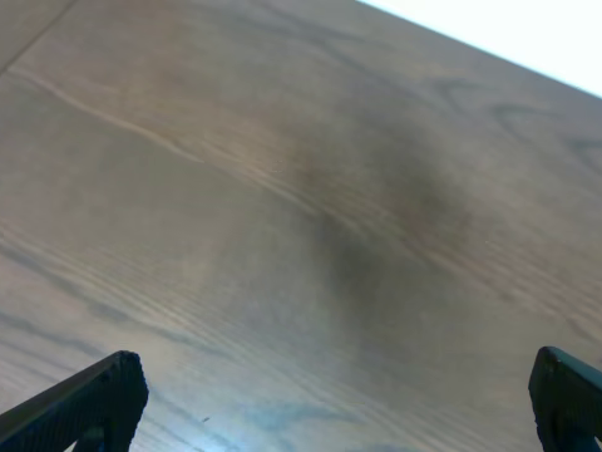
- nearer to lens (the spot at 398,403 / the spot at 79,106): The spot at 398,403.
- estimated depth of the spot at 281,176: 49.9 centimetres.
- the spot at 262,167 depth from viewpoint: 50.3 centimetres.
- the spot at 182,265 observed depth: 45.7 centimetres.
- the spot at 182,265–the spot at 398,403 distance: 27.1 centimetres.
- the spot at 459,229 observed depth: 47.8 centimetres.
- straight-line distance the spot at 79,106 to the spot at 459,229: 49.8 centimetres.
